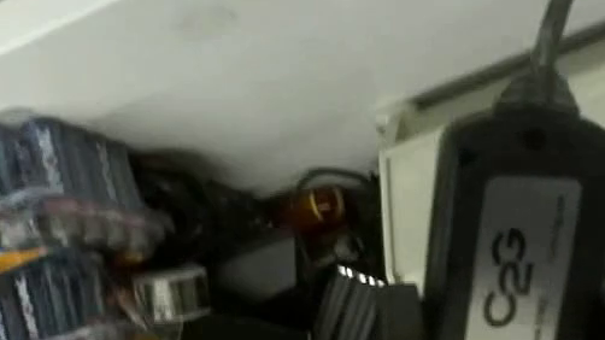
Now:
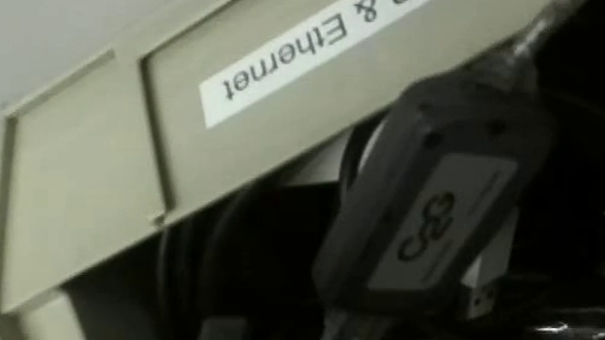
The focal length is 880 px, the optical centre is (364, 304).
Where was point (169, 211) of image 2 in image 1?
hidden
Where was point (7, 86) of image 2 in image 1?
[334, 110]
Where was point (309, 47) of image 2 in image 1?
hidden
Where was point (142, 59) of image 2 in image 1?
hidden
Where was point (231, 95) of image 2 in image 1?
hidden
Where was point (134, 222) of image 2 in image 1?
hidden
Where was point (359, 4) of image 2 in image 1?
out of view
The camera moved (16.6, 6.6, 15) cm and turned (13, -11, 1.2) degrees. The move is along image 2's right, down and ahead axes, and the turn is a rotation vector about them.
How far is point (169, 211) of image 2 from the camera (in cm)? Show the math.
Match in image 1: hidden, so can't triangulate
Estimated depth ≈ 18.5 cm
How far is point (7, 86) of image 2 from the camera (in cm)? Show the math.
Match in image 1: (334, 110)
Lens distortion: small
With the camera's turn undone = (334, 110) rotated by (-13, 11, -1.2) degrees = (502, 311)
Parallax in x = 502 - 7 = 495 px
Pixels from centre = 502 - 364 = 138 px
Depth = (focal length · move right - pixels from centre · move ahead) / parallax = (880 · 16.6 - 138 · 15) / 495 = (14608 - 2070) / 495 = 12538 / 495 = 25.3 cm
